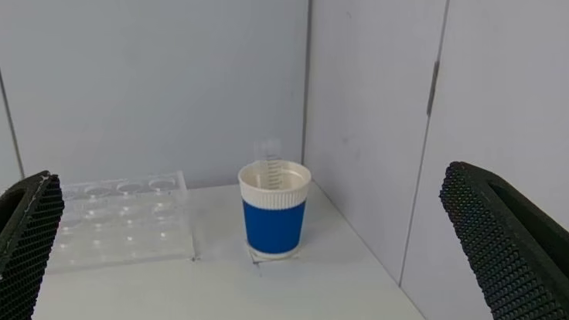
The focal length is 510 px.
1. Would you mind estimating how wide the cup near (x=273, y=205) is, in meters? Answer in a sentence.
A grasp on the cup near (x=273, y=205) requires a jaw opening of about 0.063 m.
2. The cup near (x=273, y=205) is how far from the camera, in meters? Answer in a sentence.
The distance between the lens and the cup near (x=273, y=205) is 0.513 m.
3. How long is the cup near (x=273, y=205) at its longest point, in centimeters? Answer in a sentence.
The longest measurement of the cup near (x=273, y=205) is around 10.9 cm.
